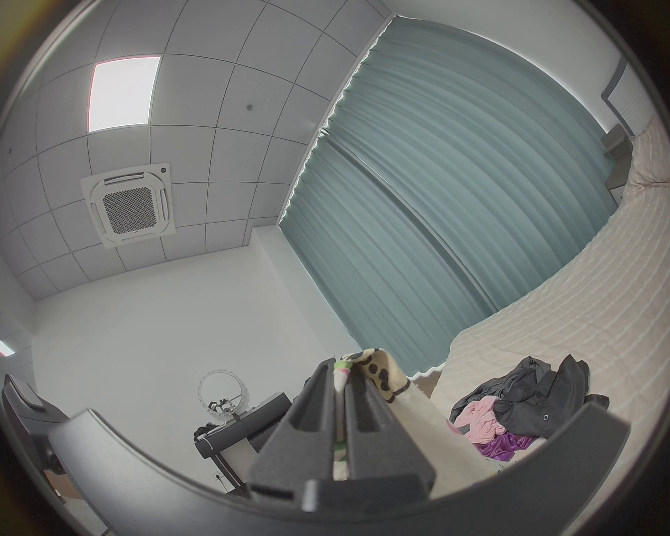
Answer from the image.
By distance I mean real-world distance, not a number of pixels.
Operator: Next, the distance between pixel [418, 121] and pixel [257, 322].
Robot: 2.78 m
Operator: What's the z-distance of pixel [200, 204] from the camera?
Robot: 1.74 m
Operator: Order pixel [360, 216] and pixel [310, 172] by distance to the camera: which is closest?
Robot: pixel [360, 216]
